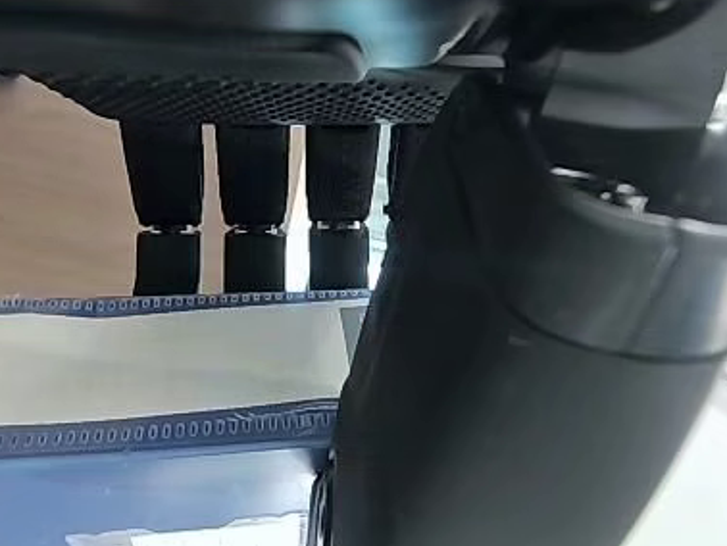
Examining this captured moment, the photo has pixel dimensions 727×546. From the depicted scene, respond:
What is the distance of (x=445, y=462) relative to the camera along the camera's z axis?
0.212ft

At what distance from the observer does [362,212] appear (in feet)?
0.511

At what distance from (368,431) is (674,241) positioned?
0.039 metres

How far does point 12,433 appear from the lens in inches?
3.76

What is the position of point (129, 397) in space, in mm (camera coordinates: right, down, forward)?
(-40, 21, 99)

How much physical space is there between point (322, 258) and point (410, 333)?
9.4cm

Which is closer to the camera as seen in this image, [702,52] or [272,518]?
[702,52]

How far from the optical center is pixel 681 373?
5.8cm

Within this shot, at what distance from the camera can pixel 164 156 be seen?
13.8 centimetres

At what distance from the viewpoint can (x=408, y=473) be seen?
0.068m

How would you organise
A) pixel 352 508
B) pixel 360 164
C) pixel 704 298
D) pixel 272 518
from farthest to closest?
1. pixel 360 164
2. pixel 272 518
3. pixel 352 508
4. pixel 704 298

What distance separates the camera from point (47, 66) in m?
0.057

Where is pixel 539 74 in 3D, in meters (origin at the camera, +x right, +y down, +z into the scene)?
(0.016, -0.019, 0.056)

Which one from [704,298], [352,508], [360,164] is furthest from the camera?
[360,164]

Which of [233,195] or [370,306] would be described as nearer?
[370,306]

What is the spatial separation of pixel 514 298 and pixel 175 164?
0.352ft

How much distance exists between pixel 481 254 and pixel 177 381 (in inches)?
2.57

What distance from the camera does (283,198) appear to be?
0.158m

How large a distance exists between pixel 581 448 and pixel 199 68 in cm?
5.4

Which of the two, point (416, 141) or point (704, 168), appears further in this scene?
point (416, 141)

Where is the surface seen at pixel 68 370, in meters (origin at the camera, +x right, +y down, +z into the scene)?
(-0.053, 0.017, 0.102)

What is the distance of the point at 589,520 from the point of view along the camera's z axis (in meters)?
0.068

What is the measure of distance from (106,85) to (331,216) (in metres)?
0.075
